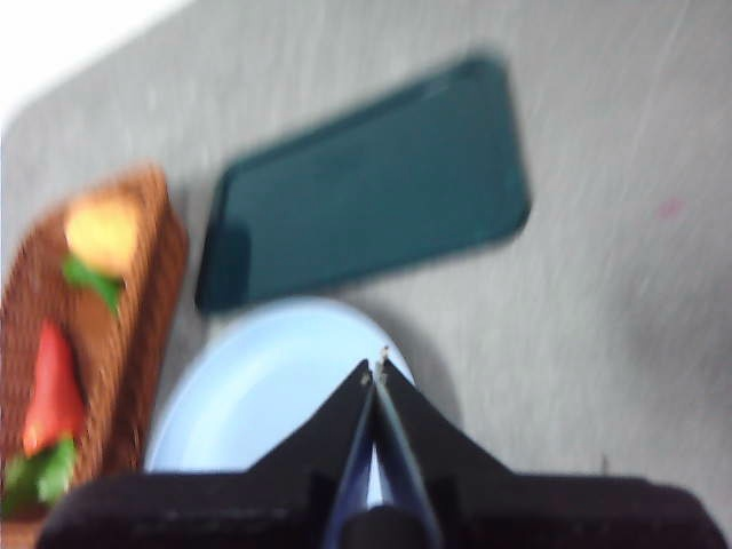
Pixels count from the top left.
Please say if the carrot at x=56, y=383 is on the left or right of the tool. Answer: left
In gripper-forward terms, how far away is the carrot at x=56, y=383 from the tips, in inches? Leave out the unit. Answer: 10.3
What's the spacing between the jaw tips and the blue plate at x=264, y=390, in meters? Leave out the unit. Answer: 0.240
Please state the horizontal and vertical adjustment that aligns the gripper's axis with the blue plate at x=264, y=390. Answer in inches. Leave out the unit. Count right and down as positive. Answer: [-2.9, 5.0]
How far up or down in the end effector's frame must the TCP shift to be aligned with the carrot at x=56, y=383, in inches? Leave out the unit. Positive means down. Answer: 6.6
